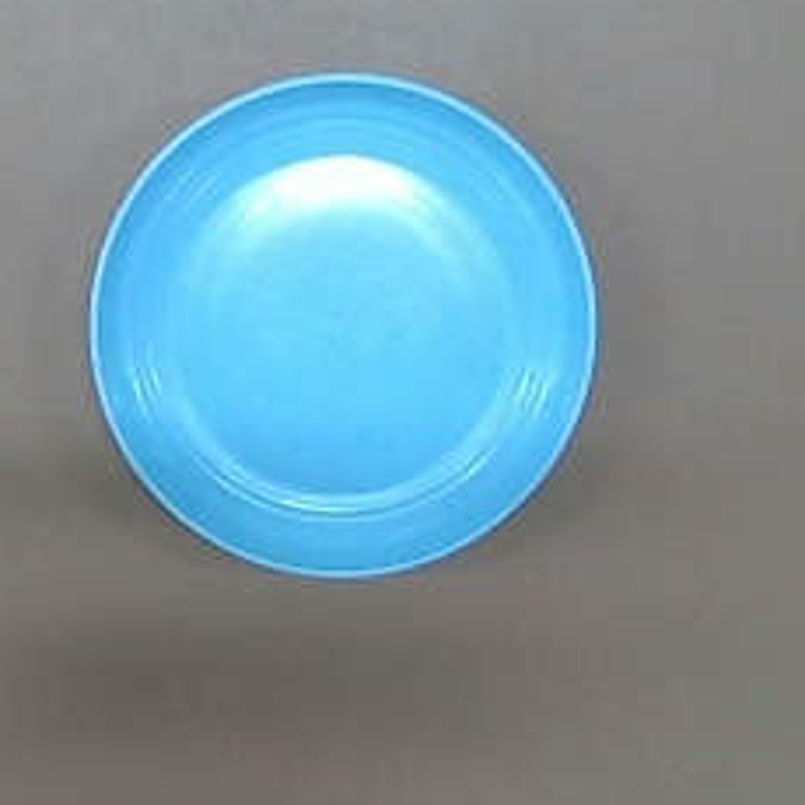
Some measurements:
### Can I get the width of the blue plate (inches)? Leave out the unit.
7.8

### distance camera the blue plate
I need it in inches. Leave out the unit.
21.6

